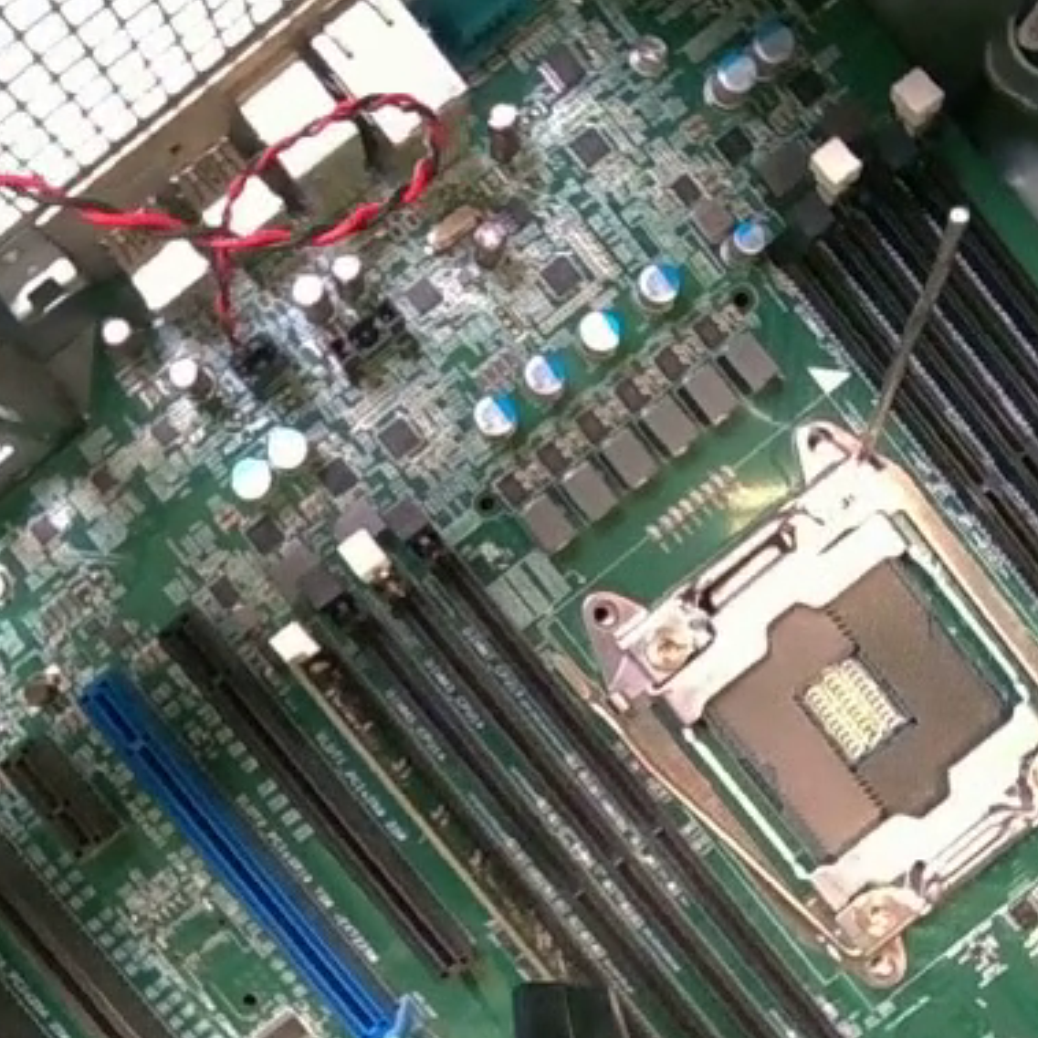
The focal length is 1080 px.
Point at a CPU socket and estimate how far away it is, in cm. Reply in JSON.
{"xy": [850, 686], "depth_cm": 22.3}
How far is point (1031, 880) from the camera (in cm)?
22.6
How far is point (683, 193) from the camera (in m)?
0.219
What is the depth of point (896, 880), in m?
0.222
